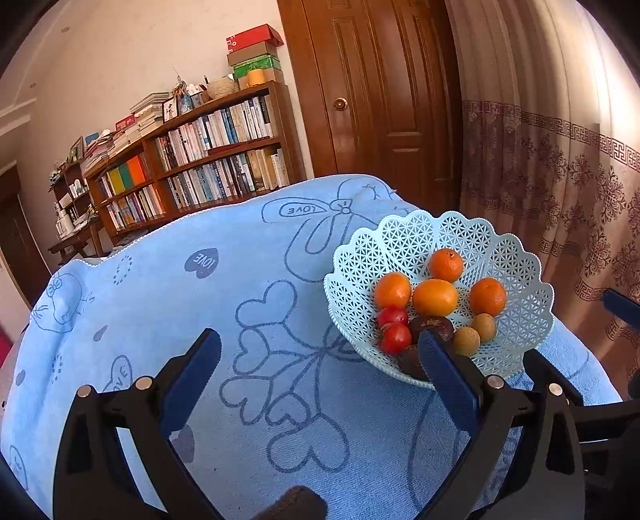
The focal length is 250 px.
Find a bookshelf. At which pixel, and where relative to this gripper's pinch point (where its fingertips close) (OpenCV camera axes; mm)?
[200, 160], offset (-592, -549, 942)

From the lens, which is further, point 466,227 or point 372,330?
point 466,227

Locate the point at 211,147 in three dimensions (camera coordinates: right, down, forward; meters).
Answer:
(-0.543, -0.588, 1.080)

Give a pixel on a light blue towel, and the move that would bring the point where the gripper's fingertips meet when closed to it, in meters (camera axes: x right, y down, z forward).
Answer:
(248, 312), offset (-0.075, 0.021, 0.130)

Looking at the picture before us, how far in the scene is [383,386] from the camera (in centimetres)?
17.3

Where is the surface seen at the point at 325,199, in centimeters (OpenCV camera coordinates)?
(1.4, -11.6, 44.8)

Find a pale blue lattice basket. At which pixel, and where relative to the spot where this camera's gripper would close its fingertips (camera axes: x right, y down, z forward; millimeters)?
(408,240), offset (107, -60, 143)

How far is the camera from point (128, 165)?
3.891ft

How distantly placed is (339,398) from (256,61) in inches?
49.34

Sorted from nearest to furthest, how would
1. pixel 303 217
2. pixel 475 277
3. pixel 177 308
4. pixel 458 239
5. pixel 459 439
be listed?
pixel 459 439 < pixel 475 277 < pixel 458 239 < pixel 177 308 < pixel 303 217

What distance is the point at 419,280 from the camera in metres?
0.258

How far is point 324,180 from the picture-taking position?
0.495 meters

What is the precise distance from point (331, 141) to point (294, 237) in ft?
3.296

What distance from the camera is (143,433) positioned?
0.041 m

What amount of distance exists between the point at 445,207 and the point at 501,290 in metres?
1.277

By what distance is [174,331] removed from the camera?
251 millimetres

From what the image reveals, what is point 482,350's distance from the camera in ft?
0.553

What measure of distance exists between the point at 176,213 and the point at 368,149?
1.165m

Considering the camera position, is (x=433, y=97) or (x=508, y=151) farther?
(x=433, y=97)

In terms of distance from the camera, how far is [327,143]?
1181 mm
